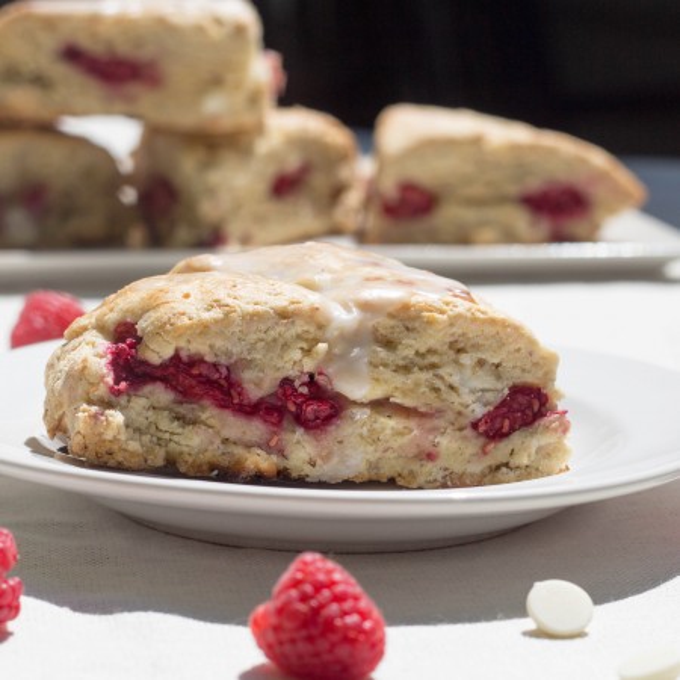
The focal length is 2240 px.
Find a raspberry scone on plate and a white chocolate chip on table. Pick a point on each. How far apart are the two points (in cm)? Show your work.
Raspberry scone on plate: at (309, 375), depth ≈ 39.3 cm
White chocolate chip on table: at (559, 608), depth ≈ 34.6 cm
Offset in the image plane ≈ 5.3 cm
Depth offset = 39.3 - 34.6 = 4.7 cm
Straight-line distance = sqrt(offset in the image plane^2 + depth offset^2) = sqrt(5.3^2 + 4.7^2) = 7.1 cm
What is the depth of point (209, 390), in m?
0.392
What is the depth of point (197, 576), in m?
0.366
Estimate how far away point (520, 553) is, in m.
0.379
